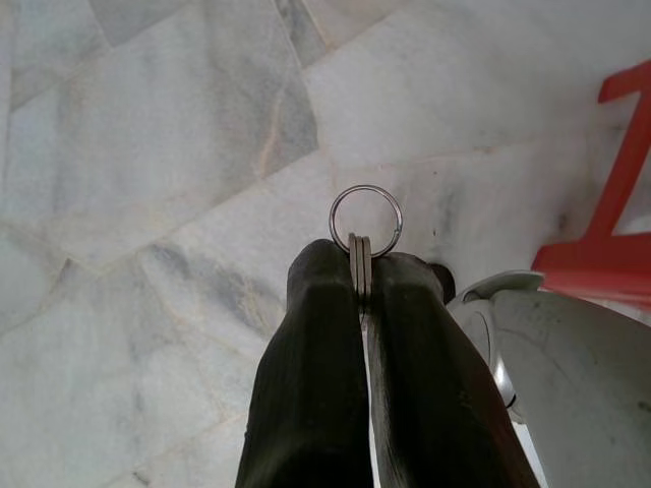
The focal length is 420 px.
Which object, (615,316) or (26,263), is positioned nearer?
(615,316)

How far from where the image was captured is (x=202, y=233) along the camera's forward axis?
0.694 metres

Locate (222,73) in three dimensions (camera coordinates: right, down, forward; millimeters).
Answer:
(-176, -288, 689)

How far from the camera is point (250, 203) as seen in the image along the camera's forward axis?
0.682 m

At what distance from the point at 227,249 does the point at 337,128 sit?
26.7cm

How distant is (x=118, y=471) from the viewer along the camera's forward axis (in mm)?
722

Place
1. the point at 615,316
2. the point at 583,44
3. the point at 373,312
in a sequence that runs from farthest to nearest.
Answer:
the point at 583,44, the point at 615,316, the point at 373,312

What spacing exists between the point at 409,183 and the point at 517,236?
18.3 centimetres

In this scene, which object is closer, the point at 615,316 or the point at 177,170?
the point at 615,316

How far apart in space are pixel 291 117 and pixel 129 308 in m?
0.425

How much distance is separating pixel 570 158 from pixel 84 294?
2.721 ft

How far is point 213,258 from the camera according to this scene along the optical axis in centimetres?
69.1

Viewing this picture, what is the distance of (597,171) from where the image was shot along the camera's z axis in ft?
2.042

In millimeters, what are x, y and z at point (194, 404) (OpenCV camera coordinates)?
(-224, 267, 700)

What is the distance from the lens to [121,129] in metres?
0.714

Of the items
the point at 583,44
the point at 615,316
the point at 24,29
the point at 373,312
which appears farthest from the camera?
the point at 24,29

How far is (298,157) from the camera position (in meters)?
0.672

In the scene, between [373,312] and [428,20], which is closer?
[373,312]

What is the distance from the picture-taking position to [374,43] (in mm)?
658

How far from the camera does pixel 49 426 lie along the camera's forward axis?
2.421 feet

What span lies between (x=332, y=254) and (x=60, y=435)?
868 mm

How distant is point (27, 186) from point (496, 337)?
32.02 inches

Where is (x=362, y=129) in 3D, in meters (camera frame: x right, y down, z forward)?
(0.056, -0.186, 0.661)
